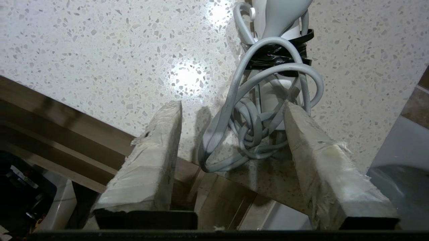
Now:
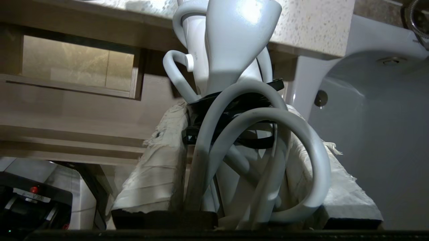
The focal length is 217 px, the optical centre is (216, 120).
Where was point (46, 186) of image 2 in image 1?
[38, 174]
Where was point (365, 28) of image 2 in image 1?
[416, 138]
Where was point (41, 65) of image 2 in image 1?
hidden
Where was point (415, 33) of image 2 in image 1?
out of view
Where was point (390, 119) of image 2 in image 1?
out of view
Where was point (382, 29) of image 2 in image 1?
out of view
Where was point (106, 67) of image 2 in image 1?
hidden
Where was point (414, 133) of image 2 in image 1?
out of view
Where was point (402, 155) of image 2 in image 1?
out of view
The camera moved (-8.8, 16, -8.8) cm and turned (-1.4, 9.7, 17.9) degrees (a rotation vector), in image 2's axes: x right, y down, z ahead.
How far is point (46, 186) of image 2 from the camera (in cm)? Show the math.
Match in image 1: (38, 174)
Lens distortion: small
Corrected for the turn = (38, 174) rotated by (1.4, -9.7, -17.9) degrees = (0, 243)
Shift in y = 243 - 186 = 57 px
Pixels from centre = 243 - 120 = 123 px
Depth = (focal length * move down - pixels from centre * move ahead) / shift = (217 * 16 - 123 * (-8.8)) / 57 = (3472 - (-1082.4)) / 57 = 4554.4 / 57 = 79.9 cm
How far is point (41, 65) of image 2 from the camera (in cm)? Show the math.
Match in image 1: hidden, so can't triangulate
Depth by eye ≈ 72.8 cm
